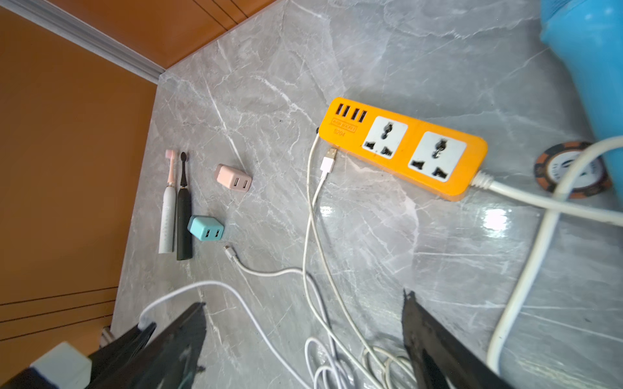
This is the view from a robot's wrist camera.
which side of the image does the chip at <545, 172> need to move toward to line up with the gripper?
left
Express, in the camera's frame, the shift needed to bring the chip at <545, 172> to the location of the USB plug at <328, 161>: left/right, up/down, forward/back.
0.158 m left, then 0.021 m up, then 0.109 m forward
